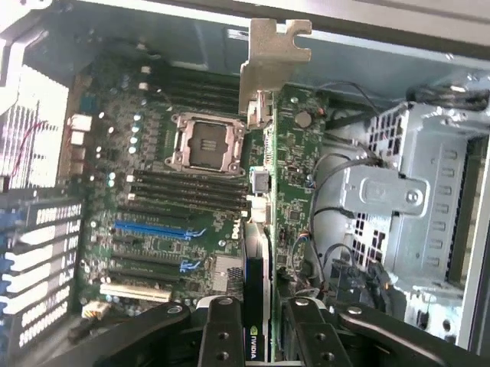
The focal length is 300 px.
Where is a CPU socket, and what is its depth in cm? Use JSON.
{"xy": [208, 139], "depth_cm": 38.2}
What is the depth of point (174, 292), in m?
0.387
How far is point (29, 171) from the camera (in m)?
0.296
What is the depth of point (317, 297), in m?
0.367
